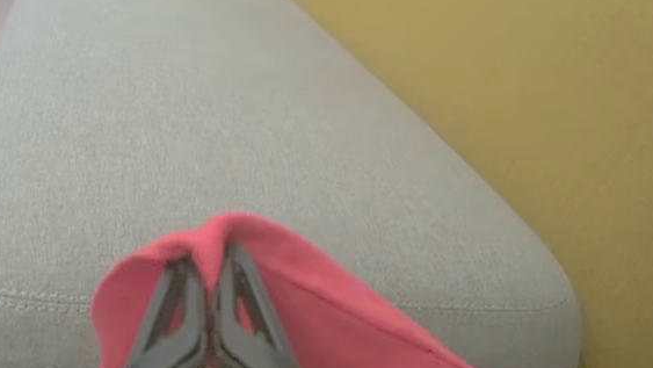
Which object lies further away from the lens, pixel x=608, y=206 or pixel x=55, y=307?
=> pixel x=608, y=206
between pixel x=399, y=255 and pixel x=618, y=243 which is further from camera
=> pixel x=618, y=243
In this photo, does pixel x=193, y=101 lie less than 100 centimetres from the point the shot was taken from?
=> Yes
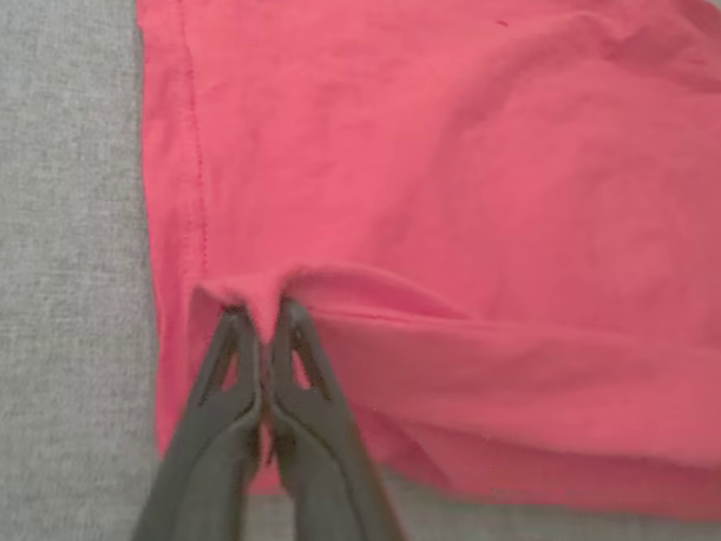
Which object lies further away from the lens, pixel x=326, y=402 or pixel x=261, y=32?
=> pixel x=261, y=32
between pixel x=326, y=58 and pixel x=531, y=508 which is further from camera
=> pixel x=326, y=58
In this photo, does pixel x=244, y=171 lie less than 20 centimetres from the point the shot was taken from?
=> Yes
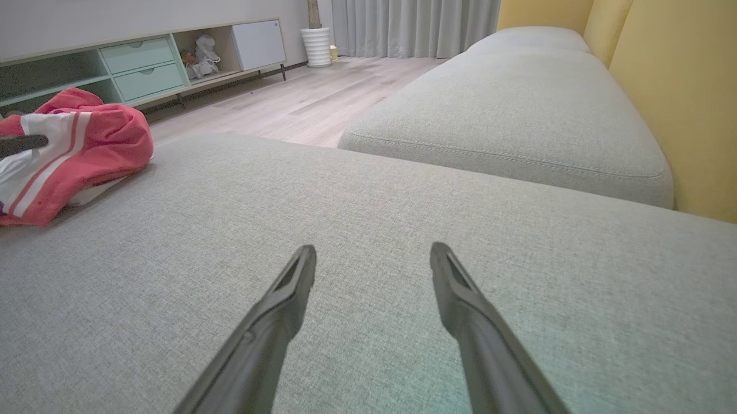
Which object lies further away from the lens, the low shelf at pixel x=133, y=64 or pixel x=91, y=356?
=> low shelf at pixel x=133, y=64
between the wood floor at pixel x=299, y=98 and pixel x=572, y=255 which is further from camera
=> wood floor at pixel x=299, y=98
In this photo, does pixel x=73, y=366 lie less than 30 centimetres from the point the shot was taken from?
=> Yes
